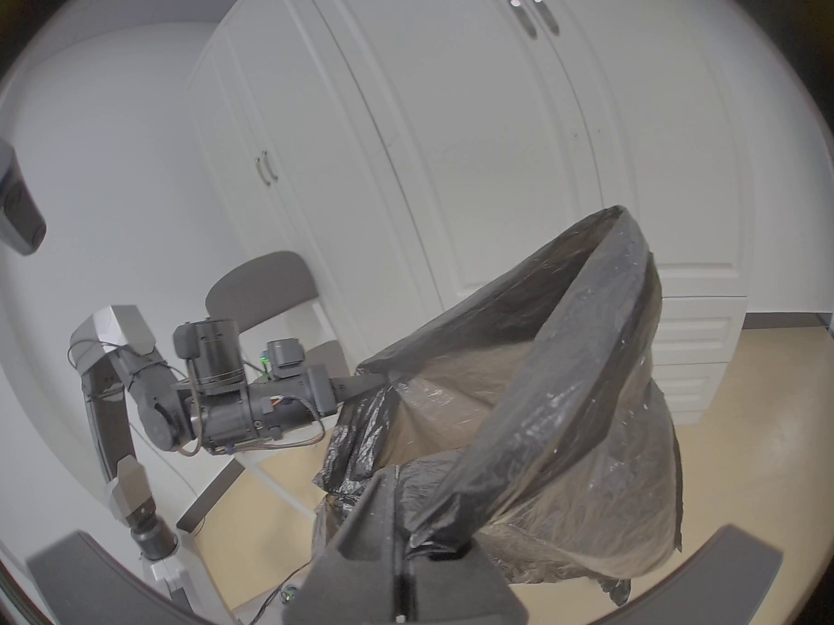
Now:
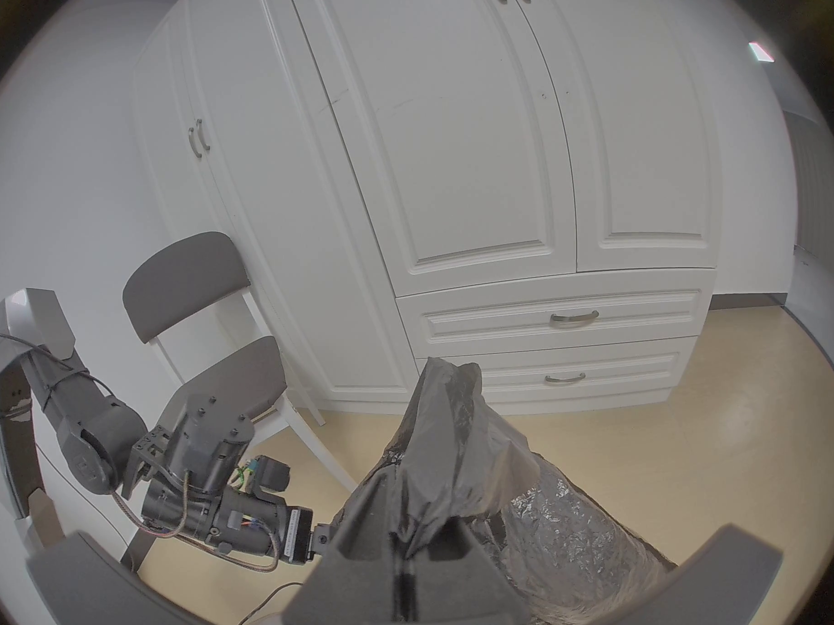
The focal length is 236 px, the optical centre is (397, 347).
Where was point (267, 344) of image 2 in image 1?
[332, 347]
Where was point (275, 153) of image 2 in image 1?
[338, 187]
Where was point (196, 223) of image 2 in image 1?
[268, 240]
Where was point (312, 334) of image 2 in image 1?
[371, 340]
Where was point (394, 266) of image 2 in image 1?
[444, 288]
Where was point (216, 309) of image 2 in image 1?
[287, 316]
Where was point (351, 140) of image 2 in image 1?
[405, 180]
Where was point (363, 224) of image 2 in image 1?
[417, 252]
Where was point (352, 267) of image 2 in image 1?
[408, 287]
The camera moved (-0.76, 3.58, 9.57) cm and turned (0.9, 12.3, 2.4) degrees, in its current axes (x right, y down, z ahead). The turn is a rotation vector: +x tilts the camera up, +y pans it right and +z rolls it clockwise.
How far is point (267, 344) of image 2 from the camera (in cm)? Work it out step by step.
Same point in image 1: (332, 347)
Lens distortion: too large to triangulate
Depth by eye ≈ 60.2 cm
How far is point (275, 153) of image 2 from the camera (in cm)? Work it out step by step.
Same point in image 1: (338, 187)
Lens distortion: too large to triangulate
Depth by eye ≈ 39.8 cm
